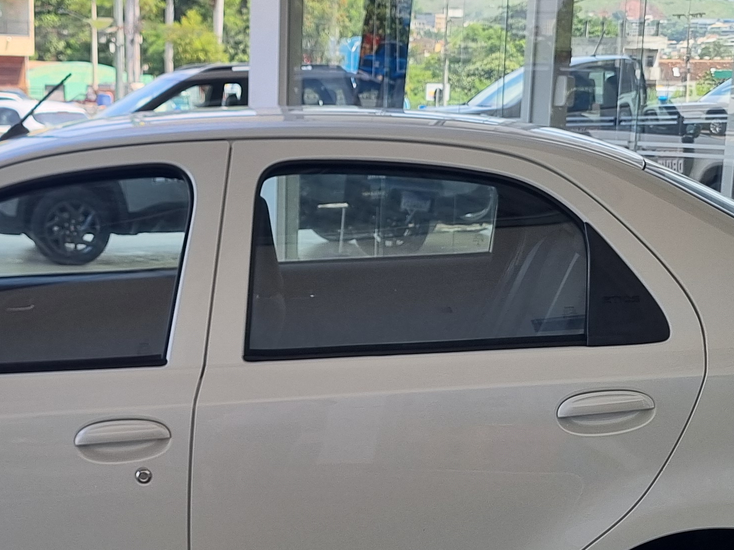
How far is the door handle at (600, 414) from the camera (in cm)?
308.6
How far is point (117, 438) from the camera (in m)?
3.08
